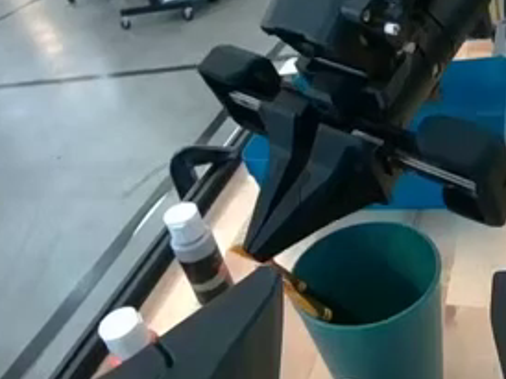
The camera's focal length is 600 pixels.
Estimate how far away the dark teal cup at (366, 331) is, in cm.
33.9
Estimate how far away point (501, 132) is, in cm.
63.8
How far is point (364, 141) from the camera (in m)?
0.289
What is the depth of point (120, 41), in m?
4.100
